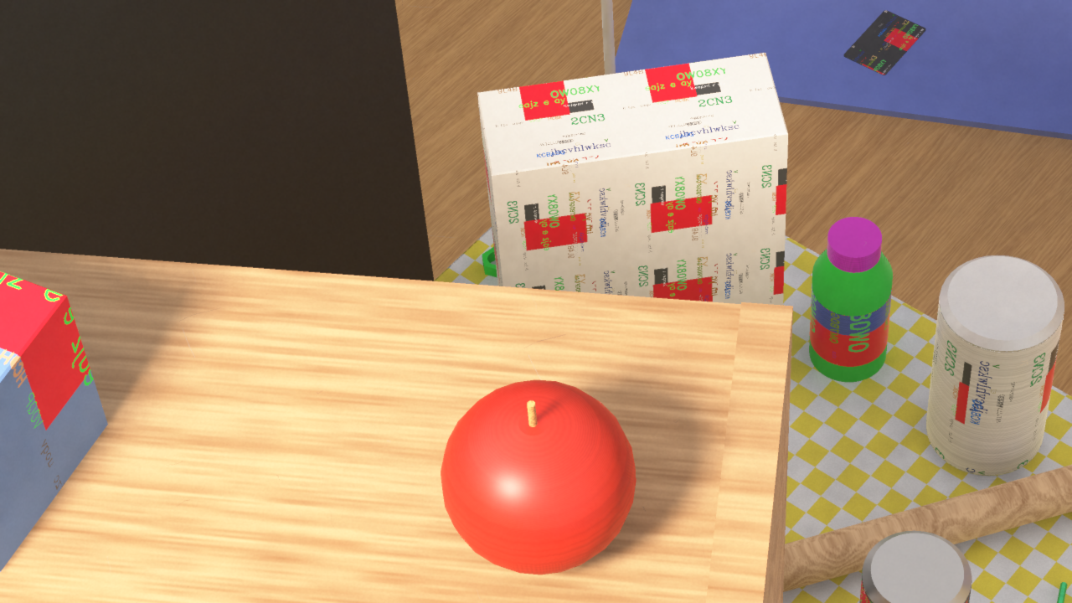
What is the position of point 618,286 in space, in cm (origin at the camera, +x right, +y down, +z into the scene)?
(4.5, -0.9, 138.5)

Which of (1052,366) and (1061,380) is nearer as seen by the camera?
(1052,366)

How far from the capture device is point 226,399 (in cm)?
84.9

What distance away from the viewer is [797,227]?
2609 millimetres

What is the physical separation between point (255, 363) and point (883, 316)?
2.117ft

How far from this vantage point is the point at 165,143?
5.133 ft

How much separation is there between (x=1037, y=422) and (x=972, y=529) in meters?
0.07

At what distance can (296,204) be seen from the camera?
1717 millimetres

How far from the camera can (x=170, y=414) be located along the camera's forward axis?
846mm

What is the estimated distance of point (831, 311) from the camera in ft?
4.67

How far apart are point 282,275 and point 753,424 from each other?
17.5 centimetres

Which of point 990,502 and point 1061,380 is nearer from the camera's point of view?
point 990,502

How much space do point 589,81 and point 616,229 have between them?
8.0cm

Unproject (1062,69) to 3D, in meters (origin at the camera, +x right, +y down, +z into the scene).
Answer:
(0.567, -0.250, 2.717)

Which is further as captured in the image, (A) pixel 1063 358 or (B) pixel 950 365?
(A) pixel 1063 358

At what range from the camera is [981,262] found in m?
1.36

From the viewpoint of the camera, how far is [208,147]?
1.60 metres
